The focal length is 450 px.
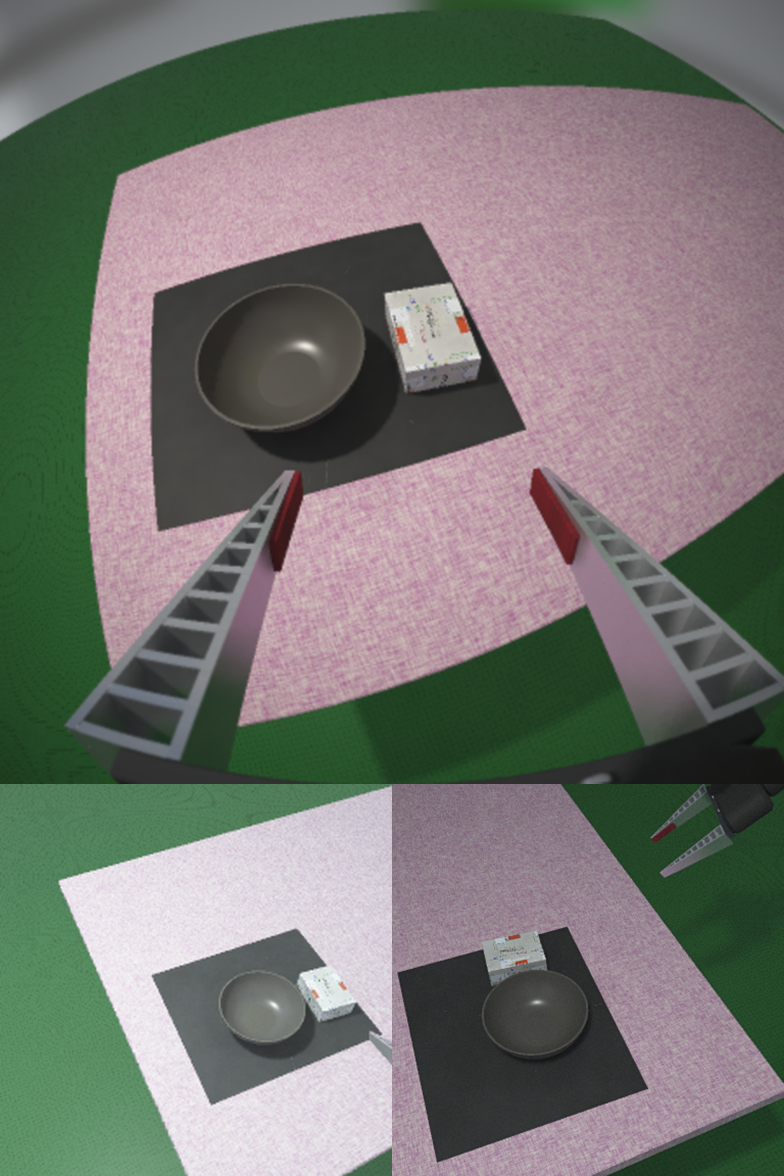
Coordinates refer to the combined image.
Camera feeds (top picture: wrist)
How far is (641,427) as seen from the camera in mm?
422

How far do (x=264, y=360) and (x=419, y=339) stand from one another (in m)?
0.17

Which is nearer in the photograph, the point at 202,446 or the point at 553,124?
the point at 202,446

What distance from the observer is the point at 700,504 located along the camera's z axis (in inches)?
14.78

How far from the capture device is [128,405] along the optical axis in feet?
1.48

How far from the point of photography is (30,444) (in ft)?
3.81

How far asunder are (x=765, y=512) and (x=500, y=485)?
1.20m

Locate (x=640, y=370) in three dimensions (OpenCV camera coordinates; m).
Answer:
(0.280, -0.026, 0.457)

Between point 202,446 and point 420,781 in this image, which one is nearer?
point 202,446

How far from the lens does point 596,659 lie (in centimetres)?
84.7

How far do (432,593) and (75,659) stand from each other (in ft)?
3.73

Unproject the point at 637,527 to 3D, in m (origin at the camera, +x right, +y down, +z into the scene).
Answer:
(0.231, 0.127, 0.370)

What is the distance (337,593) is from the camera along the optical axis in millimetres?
354

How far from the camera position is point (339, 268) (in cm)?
54.0

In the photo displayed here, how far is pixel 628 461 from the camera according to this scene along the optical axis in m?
0.40

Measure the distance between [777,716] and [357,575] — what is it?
4.429ft

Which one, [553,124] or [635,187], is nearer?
[635,187]
